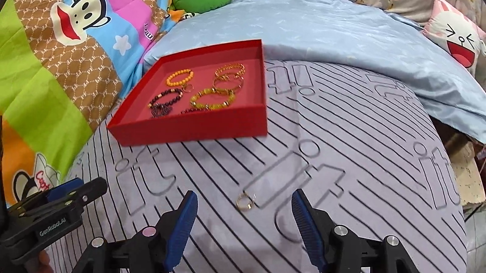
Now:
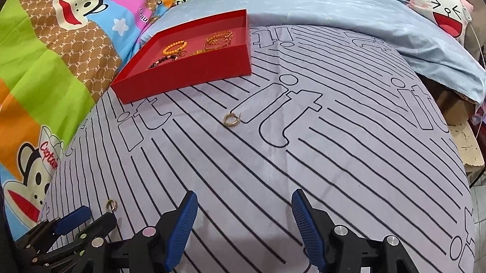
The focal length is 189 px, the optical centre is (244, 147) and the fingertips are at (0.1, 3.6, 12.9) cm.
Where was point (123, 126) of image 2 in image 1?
[121, 179]
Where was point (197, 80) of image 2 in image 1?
[205, 135]
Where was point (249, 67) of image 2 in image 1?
[265, 128]
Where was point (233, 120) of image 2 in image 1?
[246, 203]
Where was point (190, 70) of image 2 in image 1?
[197, 125]
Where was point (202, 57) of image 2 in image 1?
[212, 114]
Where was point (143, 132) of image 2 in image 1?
[144, 195]
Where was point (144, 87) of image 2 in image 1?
[144, 135]
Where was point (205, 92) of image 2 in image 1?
[213, 155]
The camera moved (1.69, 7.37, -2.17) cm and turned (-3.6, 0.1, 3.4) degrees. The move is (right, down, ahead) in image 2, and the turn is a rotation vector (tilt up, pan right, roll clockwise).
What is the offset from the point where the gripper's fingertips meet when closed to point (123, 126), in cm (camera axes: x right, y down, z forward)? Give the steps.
Match in image 1: (121, 179)
Lens distortion: too large to triangulate
Depth by eye ≈ 24.9 cm
Right of the camera ≈ -18.8 cm
Down from the camera ≈ -3.2 cm
Offset = (right, down, depth) - fingertips = (-18.8, -3.2, 24.9) - (0.1, 3.6, 12.9) = (-18.9, -6.8, 12.0) cm
If I closed now, would that point be between the fingertips? no
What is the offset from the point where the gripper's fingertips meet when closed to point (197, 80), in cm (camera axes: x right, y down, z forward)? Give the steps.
Match in image 1: (205, 135)
Lens distortion: too large to triangulate
Depth by eye ≈ 26.1 cm
Right of the camera ≈ -6.8 cm
Down from the camera ≈ -10.0 cm
Offset = (right, down, depth) - fingertips = (-6.8, -10.0, 26.1) - (0.1, 3.6, 12.9) = (-6.9, -13.6, 13.2) cm
If I closed now, would that point be between the fingertips? no
